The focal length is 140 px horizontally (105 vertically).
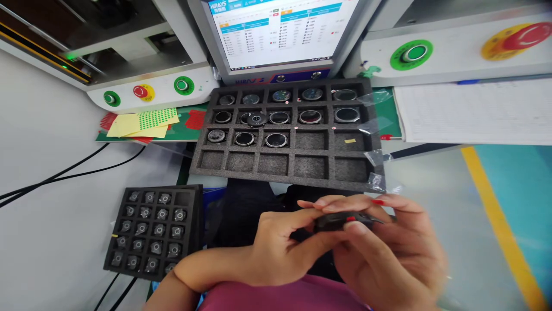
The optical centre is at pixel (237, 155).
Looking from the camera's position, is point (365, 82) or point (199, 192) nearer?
point (365, 82)

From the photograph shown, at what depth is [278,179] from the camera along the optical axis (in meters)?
0.26

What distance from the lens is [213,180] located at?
1124 millimetres

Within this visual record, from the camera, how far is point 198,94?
380 mm

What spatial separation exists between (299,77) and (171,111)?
1.227 feet

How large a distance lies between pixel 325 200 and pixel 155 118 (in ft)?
1.62

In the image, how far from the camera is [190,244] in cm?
45.2

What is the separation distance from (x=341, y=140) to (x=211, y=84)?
0.36 m

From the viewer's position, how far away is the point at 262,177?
0.27 metres

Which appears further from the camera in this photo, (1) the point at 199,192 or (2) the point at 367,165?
(1) the point at 199,192

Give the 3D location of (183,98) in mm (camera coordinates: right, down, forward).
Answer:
(-155, -215, 392)

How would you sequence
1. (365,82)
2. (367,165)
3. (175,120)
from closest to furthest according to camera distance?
(367,165), (365,82), (175,120)

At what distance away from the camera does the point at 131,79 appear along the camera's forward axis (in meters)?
0.39

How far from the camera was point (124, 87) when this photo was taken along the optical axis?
39.8 cm

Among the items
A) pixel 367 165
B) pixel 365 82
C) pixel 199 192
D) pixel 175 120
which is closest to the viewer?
pixel 367 165

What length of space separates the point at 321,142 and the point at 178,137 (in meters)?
0.64

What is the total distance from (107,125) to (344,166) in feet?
2.33

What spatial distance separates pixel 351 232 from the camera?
4.07 inches

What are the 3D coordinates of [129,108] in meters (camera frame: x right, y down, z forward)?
(-0.345, -0.200, 0.440)

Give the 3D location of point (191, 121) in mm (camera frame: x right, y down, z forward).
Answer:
(-137, -136, 411)

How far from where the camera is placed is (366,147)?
0.26m

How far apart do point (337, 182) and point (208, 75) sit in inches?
16.87
